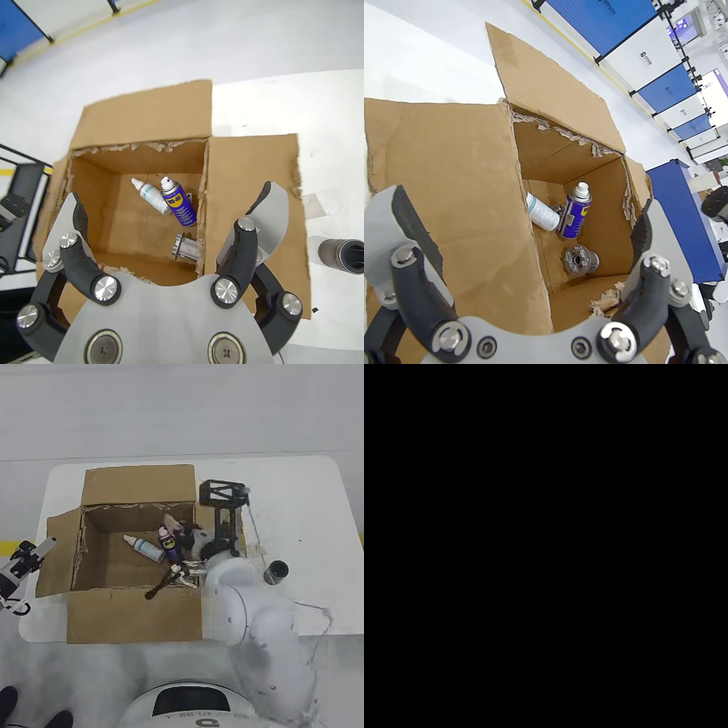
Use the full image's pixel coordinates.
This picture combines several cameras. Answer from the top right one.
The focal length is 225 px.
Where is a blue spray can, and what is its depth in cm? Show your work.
Position in the image: (575, 215)
Opposite edges: (565, 207), (587, 214)
Span in pixels = √((587 - 565)² + (214 - 207)²) = 23 px
Real span ≈ 4.2 cm
Distance = focal length × real span / span in pixels = 225 × 4.2 / 23 = 41.1 cm
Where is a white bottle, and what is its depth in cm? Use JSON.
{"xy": [542, 213], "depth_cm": 39.2}
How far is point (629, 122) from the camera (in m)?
3.765
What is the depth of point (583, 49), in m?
3.310
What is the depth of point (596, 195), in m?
0.471
